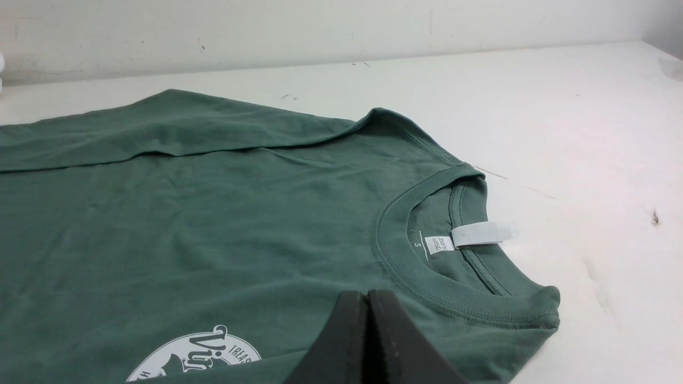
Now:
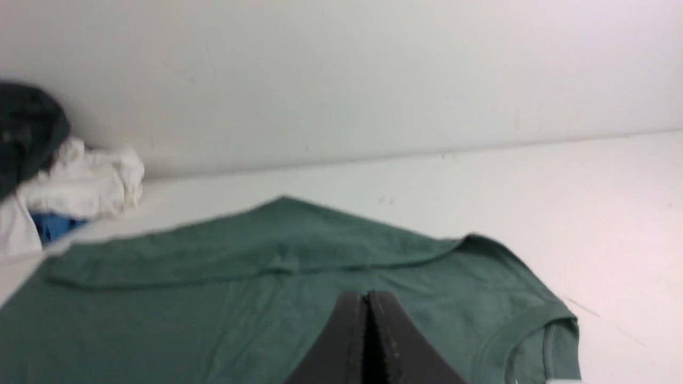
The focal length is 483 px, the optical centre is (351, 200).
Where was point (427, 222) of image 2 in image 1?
[333, 112]
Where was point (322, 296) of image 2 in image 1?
[206, 175]
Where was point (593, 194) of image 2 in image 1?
[504, 86]
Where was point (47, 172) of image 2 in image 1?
out of view
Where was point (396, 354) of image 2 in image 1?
on the gripper
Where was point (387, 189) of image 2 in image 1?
[291, 88]
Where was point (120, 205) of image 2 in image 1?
out of view
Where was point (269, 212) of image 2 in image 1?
[153, 107]
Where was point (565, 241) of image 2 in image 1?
[475, 122]
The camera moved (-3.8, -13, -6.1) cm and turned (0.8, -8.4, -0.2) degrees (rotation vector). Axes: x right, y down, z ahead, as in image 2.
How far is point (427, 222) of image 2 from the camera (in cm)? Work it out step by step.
Match in image 1: (333, 112)
Lens distortion: small
Corrected for the turn = (333, 112) rotated by (-0.8, 8.4, 0.2) degrees = (404, 119)
Disparity in y = 119 - 222 = -103 px
Pixels from centre = 119 - 200 = -81 px
Depth = (focal length * move down - pixels from centre * move ahead) / disparity = (483 * (-13) - (-81) * (-6.1)) / (-103) = (-6279 - 494.1) / (-103) = -6773.1 / (-103) = 65.8 cm
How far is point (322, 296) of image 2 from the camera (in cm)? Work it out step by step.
Match in image 1: (206, 175)
Lens distortion: small
Corrected for the turn = (206, 175) rotated by (-0.8, 8.4, 0.2) degrees = (281, 182)
Disparity in y = 182 - 296 = -114 px
Pixels from centre = 182 - 200 = -18 px
Depth = (focal length * move down - pixels from centre * move ahead) / disparity = (483 * (-13) - (-18) * (-6.1)) / (-114) = (-6279 - 109.8) / (-114) = -6388.8 / (-114) = 56.0 cm
